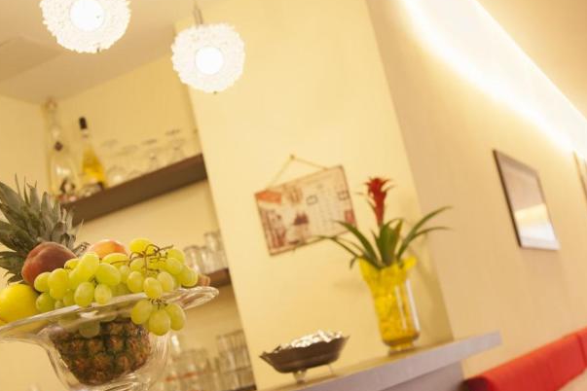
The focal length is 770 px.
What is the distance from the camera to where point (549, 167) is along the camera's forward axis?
6350 mm

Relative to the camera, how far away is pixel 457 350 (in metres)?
2.36

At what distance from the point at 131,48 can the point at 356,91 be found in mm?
1230

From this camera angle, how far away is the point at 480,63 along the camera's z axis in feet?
16.5

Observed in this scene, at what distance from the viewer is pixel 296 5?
3.42m

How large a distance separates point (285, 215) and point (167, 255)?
79.5 inches

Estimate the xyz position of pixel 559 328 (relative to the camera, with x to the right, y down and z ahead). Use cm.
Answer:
(168, 84, 484)

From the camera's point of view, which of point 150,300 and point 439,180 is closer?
point 150,300

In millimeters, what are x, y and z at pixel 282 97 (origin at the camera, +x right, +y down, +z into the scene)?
(-47, -426, 3407)

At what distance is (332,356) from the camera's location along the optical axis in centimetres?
202

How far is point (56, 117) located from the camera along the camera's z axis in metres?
4.16

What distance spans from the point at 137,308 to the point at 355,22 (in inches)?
90.9

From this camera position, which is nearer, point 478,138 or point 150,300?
point 150,300

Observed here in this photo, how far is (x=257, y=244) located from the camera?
3.40 m

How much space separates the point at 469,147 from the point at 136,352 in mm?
3129

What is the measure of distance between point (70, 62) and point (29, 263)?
8.75 ft

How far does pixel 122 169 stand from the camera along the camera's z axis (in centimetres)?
388

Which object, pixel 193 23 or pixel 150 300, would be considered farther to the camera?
pixel 193 23

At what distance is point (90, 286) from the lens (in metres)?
1.18

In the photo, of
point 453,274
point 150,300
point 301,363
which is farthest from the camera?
point 453,274

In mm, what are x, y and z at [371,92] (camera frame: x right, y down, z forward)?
(322, -423, 3216)

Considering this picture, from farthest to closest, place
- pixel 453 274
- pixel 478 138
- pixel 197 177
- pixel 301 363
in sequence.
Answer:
pixel 478 138
pixel 197 177
pixel 453 274
pixel 301 363

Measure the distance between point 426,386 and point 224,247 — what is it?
133 centimetres
